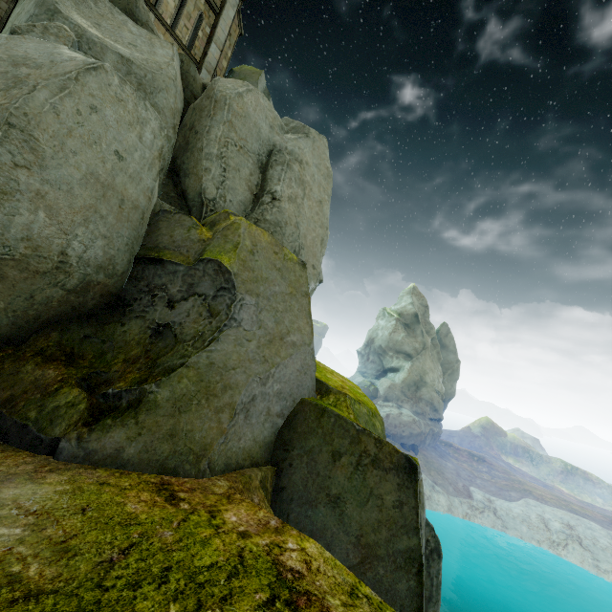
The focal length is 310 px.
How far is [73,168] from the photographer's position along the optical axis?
6.04 m

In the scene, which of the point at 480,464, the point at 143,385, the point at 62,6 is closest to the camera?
the point at 143,385

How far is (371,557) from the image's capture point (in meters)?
6.44

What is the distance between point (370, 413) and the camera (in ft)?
32.8

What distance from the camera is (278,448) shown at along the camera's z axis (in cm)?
757

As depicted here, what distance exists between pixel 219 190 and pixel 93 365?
784cm

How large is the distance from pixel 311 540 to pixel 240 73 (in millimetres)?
26006

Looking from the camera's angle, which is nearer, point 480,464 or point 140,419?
point 140,419

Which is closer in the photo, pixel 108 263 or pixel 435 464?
pixel 108 263

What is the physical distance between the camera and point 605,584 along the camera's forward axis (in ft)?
93.7

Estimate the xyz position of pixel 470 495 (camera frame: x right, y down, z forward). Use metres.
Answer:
(20.45, 23.53, 37.94)

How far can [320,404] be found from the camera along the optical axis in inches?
332

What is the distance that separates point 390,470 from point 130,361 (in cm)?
659

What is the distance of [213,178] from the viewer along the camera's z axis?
38.1 feet

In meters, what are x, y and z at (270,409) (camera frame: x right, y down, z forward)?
(-0.91, 2.63, 7.75)

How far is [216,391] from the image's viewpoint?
6.76 meters

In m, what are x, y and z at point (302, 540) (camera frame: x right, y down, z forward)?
(-0.05, 3.55, 4.63)

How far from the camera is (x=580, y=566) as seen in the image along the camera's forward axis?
3030cm

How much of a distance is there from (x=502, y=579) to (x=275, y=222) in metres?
36.1

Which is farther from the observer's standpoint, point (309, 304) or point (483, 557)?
point (483, 557)

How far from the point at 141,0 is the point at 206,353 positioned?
13180 millimetres

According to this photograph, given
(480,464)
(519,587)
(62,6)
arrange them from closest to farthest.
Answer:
(62,6)
(519,587)
(480,464)

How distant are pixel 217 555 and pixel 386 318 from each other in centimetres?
5938
